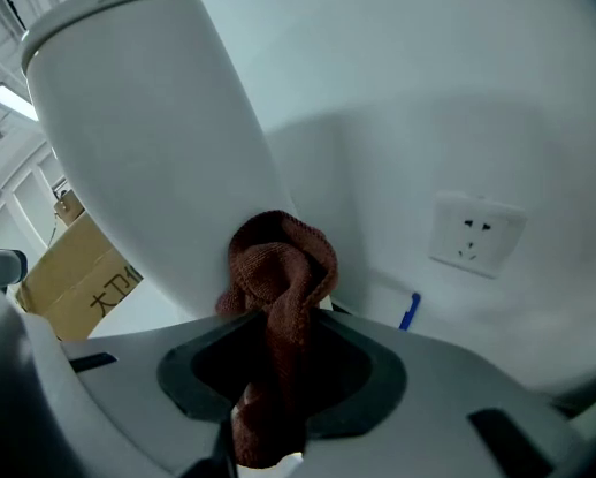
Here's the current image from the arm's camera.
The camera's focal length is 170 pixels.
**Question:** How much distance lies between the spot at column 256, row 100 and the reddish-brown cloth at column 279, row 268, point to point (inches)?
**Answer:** Looks like 9.3 inches.

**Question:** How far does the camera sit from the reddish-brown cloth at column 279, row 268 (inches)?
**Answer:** 4.1 inches or so.

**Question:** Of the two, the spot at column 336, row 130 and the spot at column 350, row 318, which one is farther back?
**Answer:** It's the spot at column 336, row 130.

